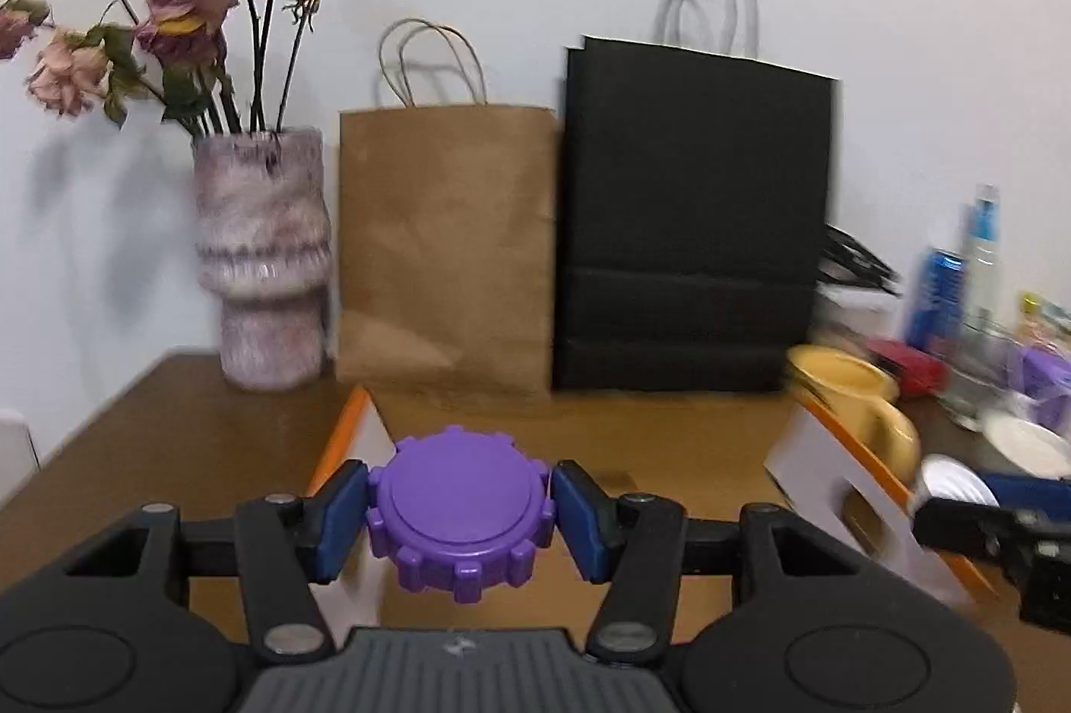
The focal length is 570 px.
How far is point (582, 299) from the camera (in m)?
0.478
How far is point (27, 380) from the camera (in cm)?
66.0
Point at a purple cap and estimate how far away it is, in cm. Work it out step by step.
Position in the image: (458, 511)
Edge pixels: (370, 508), (553, 520)
Size in pixels = sqrt((553 - 370)**2 + (520 - 508)**2) = 183 px
True size ~ 4.5 cm
Depth = focal length * true size / size in pixels = 570 * 4.5 / 183 = 14.0 cm
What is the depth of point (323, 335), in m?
0.558
